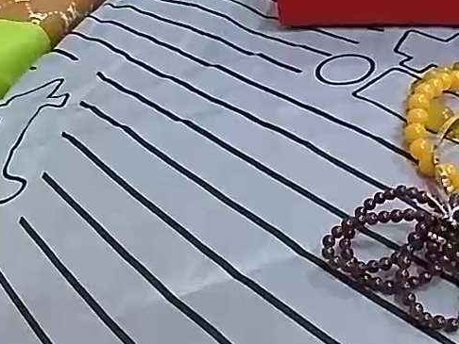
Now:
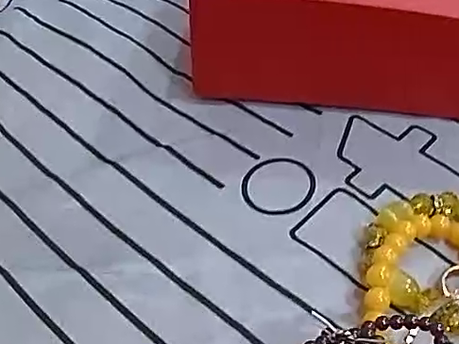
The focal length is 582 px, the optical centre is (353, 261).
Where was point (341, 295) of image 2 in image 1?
[391, 126]
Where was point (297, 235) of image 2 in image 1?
[359, 94]
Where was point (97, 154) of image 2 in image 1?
[202, 62]
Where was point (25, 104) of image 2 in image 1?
[147, 42]
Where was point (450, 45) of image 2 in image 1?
out of view
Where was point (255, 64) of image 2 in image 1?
out of view
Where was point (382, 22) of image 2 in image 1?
out of view
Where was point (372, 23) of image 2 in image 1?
out of view
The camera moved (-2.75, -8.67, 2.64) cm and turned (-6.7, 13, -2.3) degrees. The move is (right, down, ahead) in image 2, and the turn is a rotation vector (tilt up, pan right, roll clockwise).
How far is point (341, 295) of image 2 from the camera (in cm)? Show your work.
Same point in image 1: (391, 126)
Lens distortion: small
Without the rotation = (391, 126) rotated by (6.7, -13, 2.3) degrees = (264, 49)
Shift in y = 49 - 295 = -246 px
Pixels from centre = 49 - 261 = -212 px
Depth = (focal length * move down - pixels from centre * move ahead) / shift = (582 * (-8.67) - (-212) * 2.64) / (-246) = (-5045.94 - (-559.68)) / (-246) = -4486.26 / (-246) = 18.2 cm
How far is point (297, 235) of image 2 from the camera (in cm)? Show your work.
Same point in image 1: (359, 94)
Lens distortion: too large to triangulate
Depth by eye ≈ 18.9 cm
